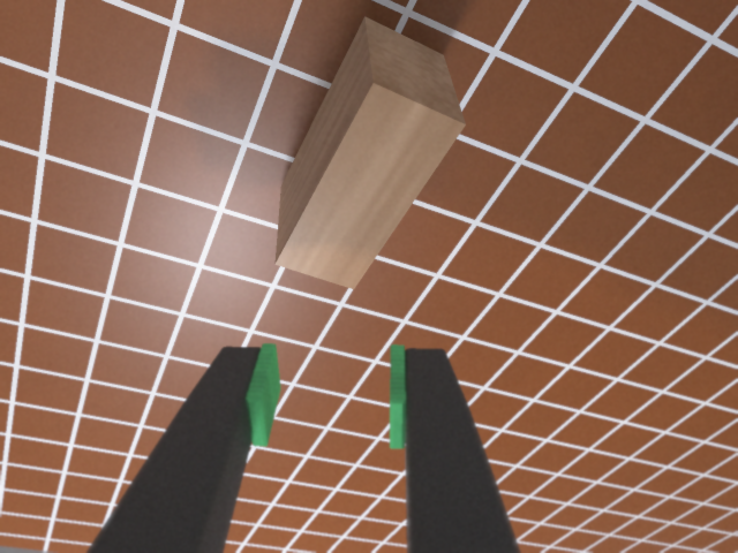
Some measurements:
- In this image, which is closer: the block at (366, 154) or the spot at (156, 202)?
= block at (366, 154)
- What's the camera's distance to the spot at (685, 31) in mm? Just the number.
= 160
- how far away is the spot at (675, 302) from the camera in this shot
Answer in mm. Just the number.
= 232
